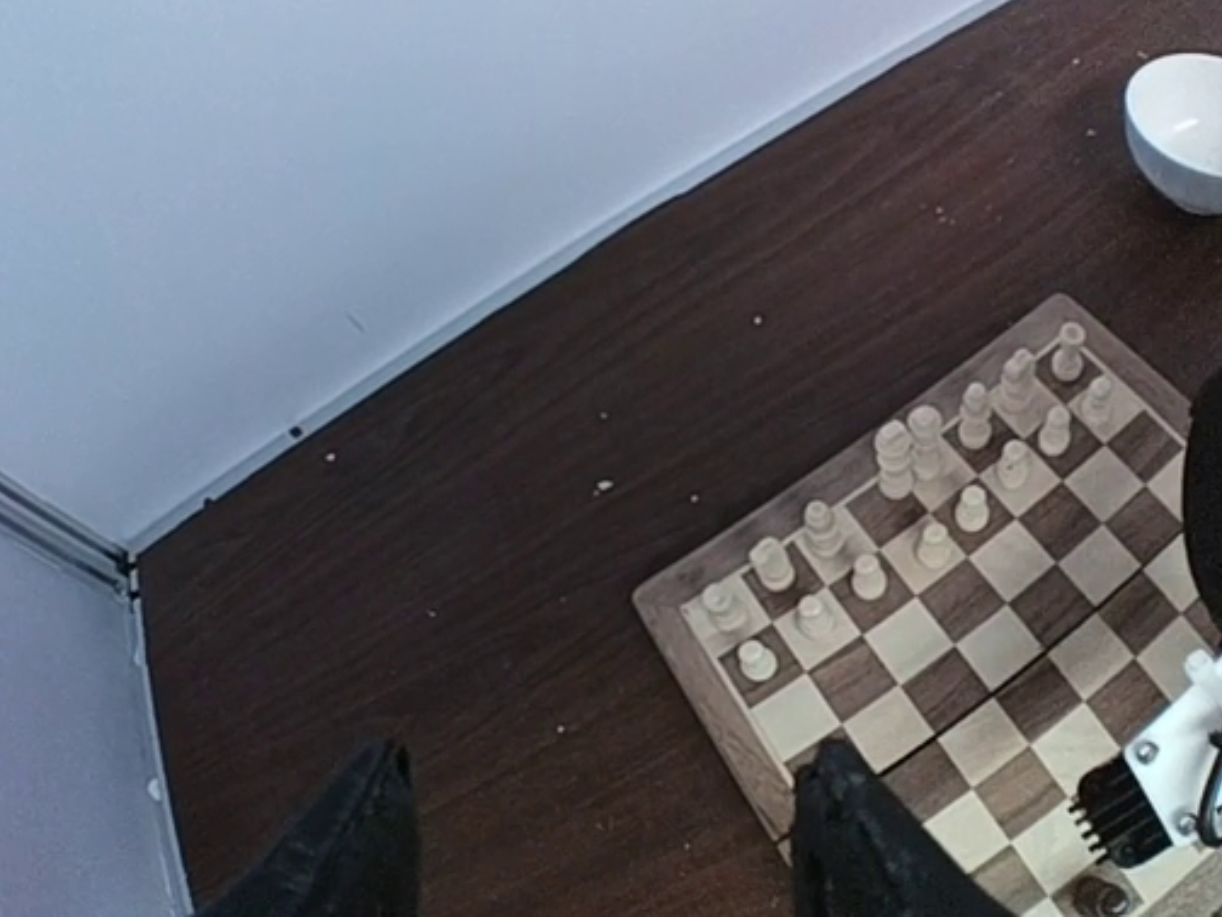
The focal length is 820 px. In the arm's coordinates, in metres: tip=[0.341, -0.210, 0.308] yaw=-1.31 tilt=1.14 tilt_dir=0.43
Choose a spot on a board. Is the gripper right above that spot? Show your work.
Board: pixel (1002, 673)
Going straight down, the gripper lands at: (825, 871)
Error right in the picture ≈ 0.088 m
Error up in the picture ≈ 0.073 m
Picture right, in the arm's axes = (cos(yaw), sin(yaw)) = (cos(-1.31), sin(-1.31)) = (0.258, -0.966)
Picture up, in the arm's axes = (-sin(yaw), cos(yaw)) = (0.966, 0.258)
Move = error right × picture right + error up × picture up = 0.088 × (0.258, -0.966) + 0.073 × (0.966, 0.258) = (0.093, -0.066) m
New position = tip + move = (0.341, -0.210) + (0.093, -0.066) = (0.434, -0.276) m
Distance to move = √(0.093² + (-0.066)²) = 0.114 m
Lined up (within 0.02 m)? 0.114 ≥ 0.02, so no
